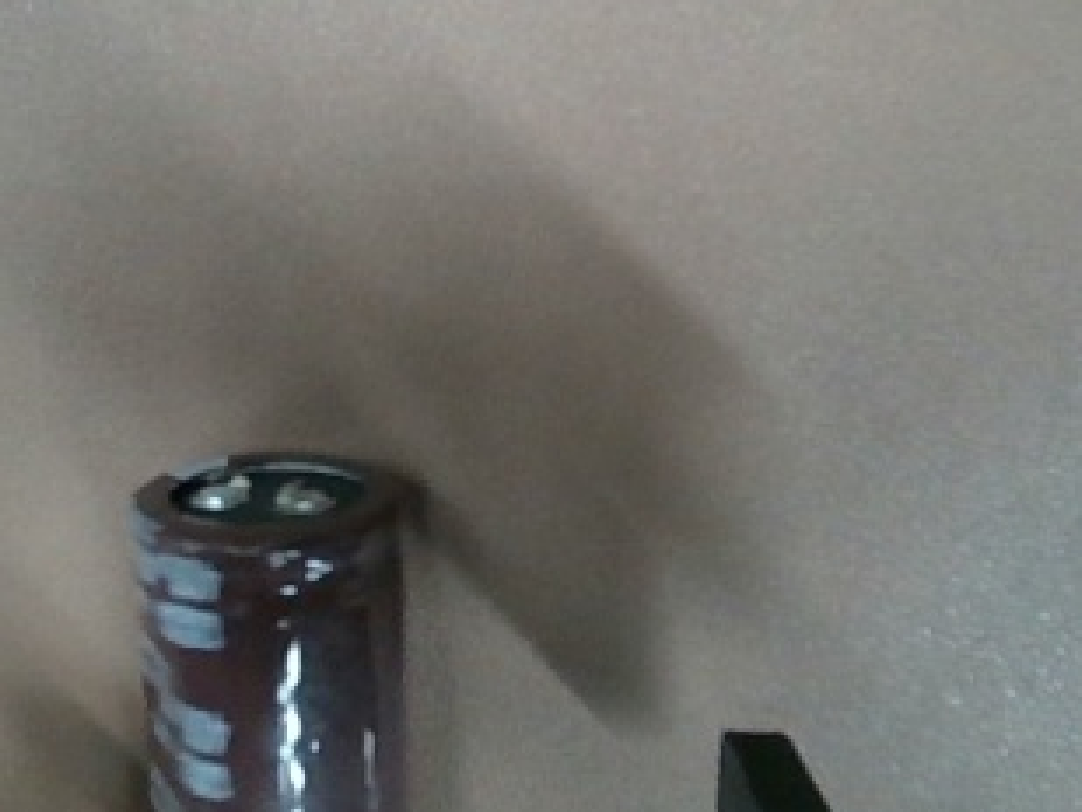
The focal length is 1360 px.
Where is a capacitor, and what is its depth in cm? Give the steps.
Pixel: (278, 764)
Edges: (148, 759), (407, 763)
Apparent span = sqrt((407 - 148)**2 + (763 - 759)**2) = 259 px
True span ~ 2.8 cm
Distance from the camera = focal length * true span / apparent span = 1360 * 2.8 / 259 = 14.7 cm
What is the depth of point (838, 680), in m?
0.164
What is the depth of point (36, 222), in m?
0.159
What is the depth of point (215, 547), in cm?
13.6
